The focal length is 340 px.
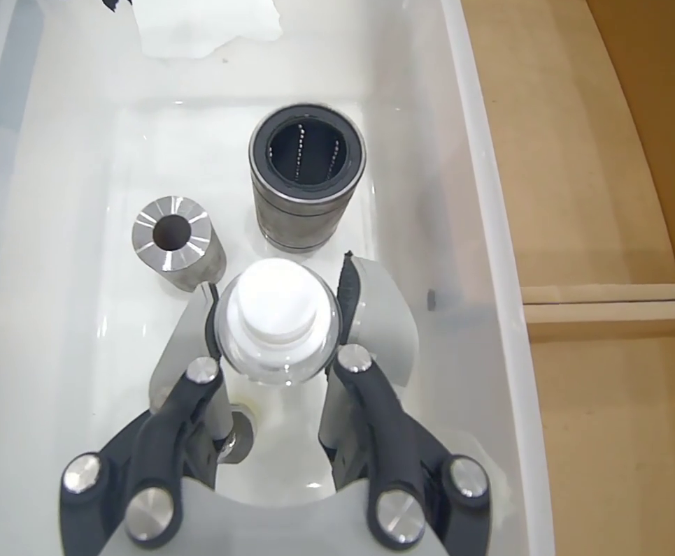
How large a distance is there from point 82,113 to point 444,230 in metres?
0.214

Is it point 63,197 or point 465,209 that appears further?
point 63,197

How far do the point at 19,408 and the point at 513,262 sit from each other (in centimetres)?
20.6

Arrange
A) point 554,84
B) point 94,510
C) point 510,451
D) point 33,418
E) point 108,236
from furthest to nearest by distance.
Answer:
point 554,84 → point 108,236 → point 33,418 → point 510,451 → point 94,510

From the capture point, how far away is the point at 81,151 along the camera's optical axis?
178 millimetres

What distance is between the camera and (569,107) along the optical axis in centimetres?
26.1

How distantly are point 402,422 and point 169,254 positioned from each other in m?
0.122

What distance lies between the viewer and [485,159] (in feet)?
0.414

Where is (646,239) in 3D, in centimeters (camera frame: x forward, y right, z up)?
(24.4, 21.4, 2.6)

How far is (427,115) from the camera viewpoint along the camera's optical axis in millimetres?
158

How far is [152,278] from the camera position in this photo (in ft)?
0.615

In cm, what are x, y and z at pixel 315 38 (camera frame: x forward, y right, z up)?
(18.8, -1.2, 13.7)

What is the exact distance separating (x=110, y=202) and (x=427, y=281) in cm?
19.2

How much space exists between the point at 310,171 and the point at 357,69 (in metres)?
0.092

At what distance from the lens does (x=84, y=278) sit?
0.172 meters

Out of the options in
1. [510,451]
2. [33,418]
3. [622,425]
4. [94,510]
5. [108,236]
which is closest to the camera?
[94,510]

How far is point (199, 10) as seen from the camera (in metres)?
0.160

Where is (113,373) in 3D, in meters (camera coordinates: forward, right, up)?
(0.171, -0.126, -0.054)

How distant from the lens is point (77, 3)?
14.2 cm

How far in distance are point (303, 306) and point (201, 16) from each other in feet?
0.570

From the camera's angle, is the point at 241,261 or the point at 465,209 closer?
the point at 465,209

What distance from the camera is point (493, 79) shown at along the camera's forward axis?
256 mm

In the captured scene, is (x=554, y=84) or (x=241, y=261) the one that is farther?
(x=554, y=84)
